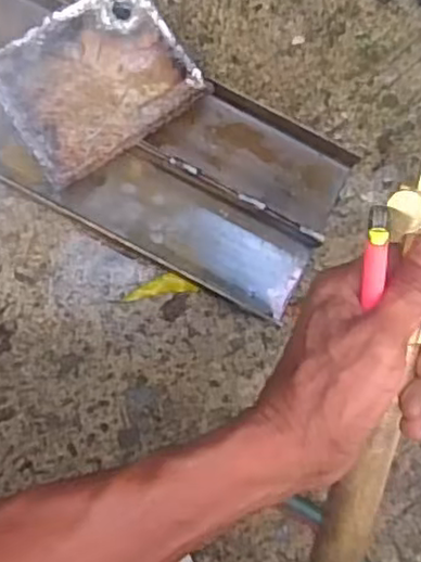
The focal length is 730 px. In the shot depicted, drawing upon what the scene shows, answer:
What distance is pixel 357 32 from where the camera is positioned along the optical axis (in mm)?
625

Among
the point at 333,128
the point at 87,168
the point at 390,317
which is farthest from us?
the point at 333,128

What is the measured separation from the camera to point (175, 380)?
59.7cm

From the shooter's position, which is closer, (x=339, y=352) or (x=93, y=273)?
(x=339, y=352)

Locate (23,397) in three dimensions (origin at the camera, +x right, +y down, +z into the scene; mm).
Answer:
(-147, 90, 585)

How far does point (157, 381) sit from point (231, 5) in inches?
12.86

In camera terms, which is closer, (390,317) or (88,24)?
(390,317)

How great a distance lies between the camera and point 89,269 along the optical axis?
0.593 m

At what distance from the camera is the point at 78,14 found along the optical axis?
55.1cm

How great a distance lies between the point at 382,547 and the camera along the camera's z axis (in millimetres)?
609

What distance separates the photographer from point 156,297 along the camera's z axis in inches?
23.61

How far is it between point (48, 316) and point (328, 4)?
36.2cm

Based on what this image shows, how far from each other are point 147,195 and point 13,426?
0.684ft

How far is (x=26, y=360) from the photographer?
1.921 feet

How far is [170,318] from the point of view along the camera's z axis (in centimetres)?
60.0

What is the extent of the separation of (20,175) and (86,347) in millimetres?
150

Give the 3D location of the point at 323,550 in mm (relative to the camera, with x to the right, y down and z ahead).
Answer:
(61, 144, 412)

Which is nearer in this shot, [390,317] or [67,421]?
[390,317]

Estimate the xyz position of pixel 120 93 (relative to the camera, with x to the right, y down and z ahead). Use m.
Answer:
(-0.070, -0.147, 0.556)

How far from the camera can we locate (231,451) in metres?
0.342

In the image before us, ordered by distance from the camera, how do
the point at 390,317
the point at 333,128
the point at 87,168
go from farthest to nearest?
1. the point at 333,128
2. the point at 87,168
3. the point at 390,317

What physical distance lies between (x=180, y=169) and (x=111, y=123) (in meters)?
0.065

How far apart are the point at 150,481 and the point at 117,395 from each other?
266mm
